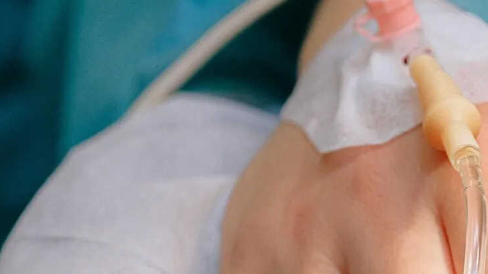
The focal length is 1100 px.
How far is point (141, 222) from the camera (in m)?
0.26
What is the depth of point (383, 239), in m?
0.23
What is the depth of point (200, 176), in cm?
28.1
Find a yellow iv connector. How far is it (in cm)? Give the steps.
Position in the image: (445, 109)
Endpoints: (420, 55), (465, 152)
Size in pixels = √((465 - 420)² + (152 - 55)²) = 107 px
Actual size ≈ 2.2 cm
Depth = focal length · actual size / size in pixels = 1100 · 2.2 / 107 = 22.6 cm
